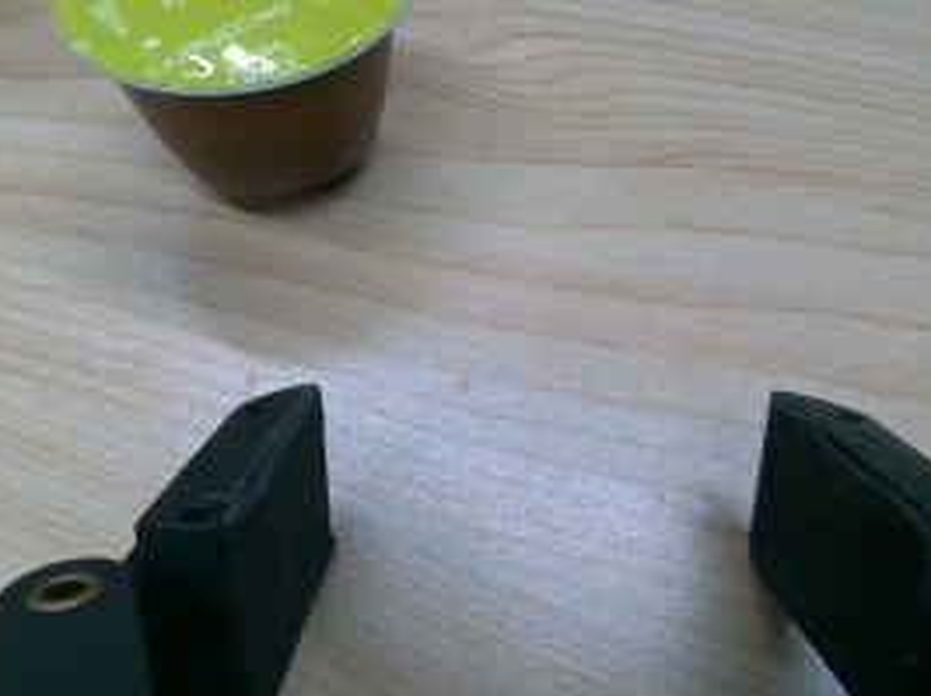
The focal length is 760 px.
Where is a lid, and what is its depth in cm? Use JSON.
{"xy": [190, 47], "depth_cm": 10.4}
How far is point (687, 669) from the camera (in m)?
0.100
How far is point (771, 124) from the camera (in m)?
0.150
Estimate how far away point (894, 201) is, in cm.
14.0
